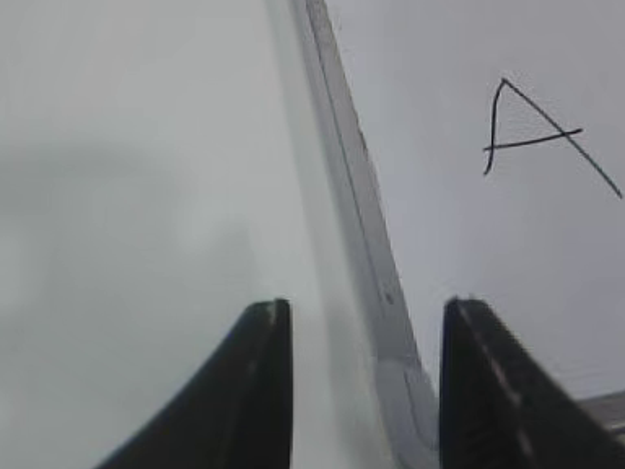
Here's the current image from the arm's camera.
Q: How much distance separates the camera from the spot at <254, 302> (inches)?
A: 14.5 in.
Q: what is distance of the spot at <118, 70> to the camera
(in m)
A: 0.442 m.
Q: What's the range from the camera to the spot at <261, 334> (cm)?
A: 10.4 cm.
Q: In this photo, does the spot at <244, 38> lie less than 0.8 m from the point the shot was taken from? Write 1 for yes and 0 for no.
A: 1
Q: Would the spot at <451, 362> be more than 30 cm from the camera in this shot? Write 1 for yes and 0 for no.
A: 0
